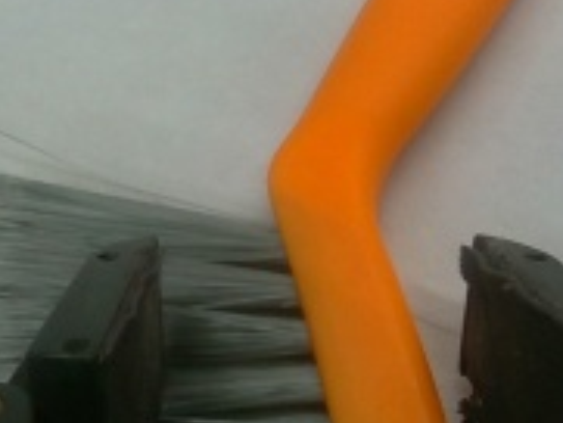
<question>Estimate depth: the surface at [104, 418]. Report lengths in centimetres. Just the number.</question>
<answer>6.7</answer>
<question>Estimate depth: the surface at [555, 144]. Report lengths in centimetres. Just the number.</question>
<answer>12.9</answer>
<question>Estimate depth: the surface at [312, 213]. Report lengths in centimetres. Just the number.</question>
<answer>10.1</answer>
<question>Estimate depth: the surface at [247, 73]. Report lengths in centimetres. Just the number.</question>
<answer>14.9</answer>
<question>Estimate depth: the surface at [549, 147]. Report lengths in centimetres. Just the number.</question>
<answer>12.9</answer>
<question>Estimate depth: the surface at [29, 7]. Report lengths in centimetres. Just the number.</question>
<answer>17.0</answer>
